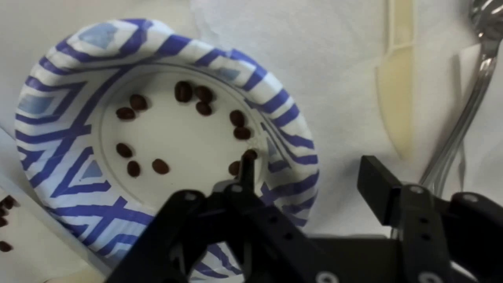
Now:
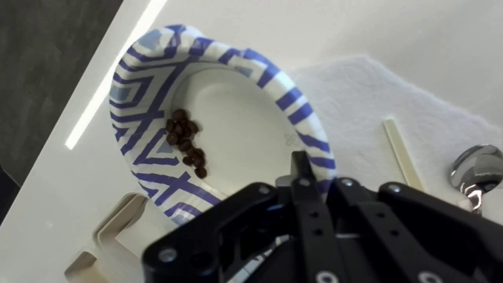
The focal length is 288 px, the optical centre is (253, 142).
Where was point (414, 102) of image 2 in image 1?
out of view
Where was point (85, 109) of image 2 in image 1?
out of view
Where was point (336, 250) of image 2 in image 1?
on the gripper
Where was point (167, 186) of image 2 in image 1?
moved
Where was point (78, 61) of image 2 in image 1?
out of view
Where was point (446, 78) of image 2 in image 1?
out of view
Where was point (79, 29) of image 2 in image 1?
out of view
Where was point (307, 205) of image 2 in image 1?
on the gripper
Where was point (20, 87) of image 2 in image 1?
out of view
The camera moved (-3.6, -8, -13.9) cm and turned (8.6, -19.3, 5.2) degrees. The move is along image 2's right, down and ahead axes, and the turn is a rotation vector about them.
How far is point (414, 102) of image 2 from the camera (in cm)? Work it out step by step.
Match in image 1: out of view, so can't triangulate
Estimated depth ≈ 22.1 cm
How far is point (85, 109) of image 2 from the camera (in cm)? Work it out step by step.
Match in image 1: out of view, so can't triangulate
Estimated depth ≈ 34.4 cm
